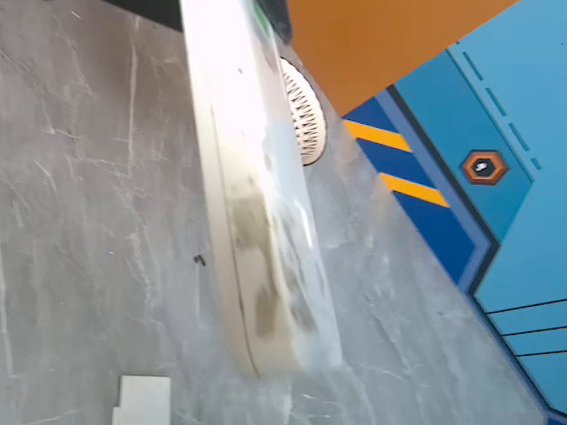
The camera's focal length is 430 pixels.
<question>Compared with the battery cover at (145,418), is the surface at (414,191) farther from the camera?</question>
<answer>Yes</answer>
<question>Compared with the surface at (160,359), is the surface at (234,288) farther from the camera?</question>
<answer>No</answer>
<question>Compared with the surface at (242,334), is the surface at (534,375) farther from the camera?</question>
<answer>Yes</answer>
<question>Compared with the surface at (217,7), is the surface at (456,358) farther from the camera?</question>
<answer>Yes</answer>
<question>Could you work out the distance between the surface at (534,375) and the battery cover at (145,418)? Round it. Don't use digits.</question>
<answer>Fifty-nine centimetres</answer>
